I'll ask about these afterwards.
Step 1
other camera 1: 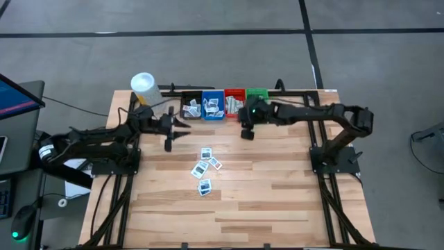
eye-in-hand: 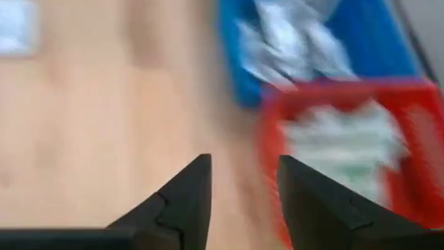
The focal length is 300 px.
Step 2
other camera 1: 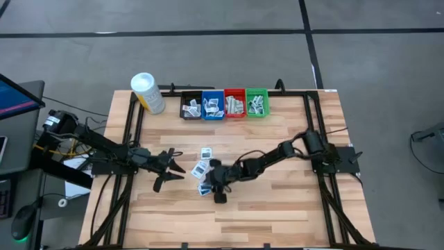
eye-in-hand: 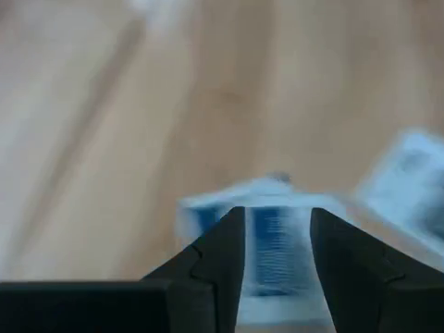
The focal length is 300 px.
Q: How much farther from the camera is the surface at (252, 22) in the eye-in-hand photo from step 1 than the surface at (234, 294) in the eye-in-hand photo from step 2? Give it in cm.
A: 17.8 centimetres
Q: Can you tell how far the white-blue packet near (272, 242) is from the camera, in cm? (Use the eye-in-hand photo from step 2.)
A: 12.6 centimetres
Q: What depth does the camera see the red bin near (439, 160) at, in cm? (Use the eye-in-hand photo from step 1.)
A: 23.7 centimetres
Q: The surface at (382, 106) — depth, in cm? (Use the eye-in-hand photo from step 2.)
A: 16.2 centimetres
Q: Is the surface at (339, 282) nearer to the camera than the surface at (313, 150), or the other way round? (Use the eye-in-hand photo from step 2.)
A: the surface at (339, 282)
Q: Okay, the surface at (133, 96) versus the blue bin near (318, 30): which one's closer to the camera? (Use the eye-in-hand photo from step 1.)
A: the surface at (133, 96)
